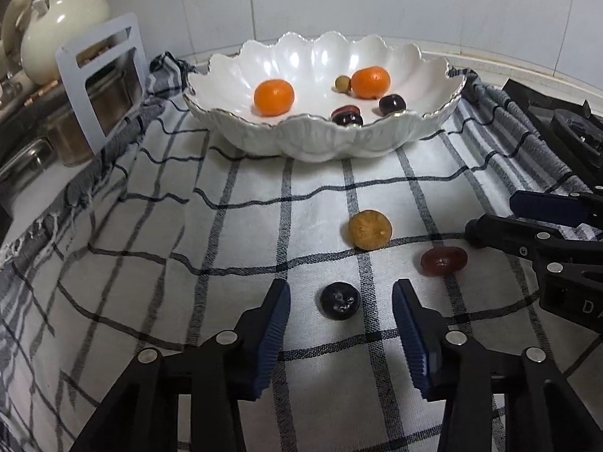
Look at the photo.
Question: The brownish-orange fruit at pixel (369,229) width? Measure in millimeters.
Answer: Around 29 mm, I'd say.

Question: From the camera's point of view, which is nearer: the checked cloth at pixel (162,223) or the reddish plum at pixel (443,261)?
Answer: The reddish plum is the nearer one.

Question: How far away from the viewer does the brownish-orange fruit at pixel (369,229) sit? Measure in millimeters.
Answer: Close to 169 mm.

Question: Tell me the distance from the viewpoint to the white scalloped bowl at pixel (263,135). Measure in millimeters.
Answer: 182 mm from the camera.

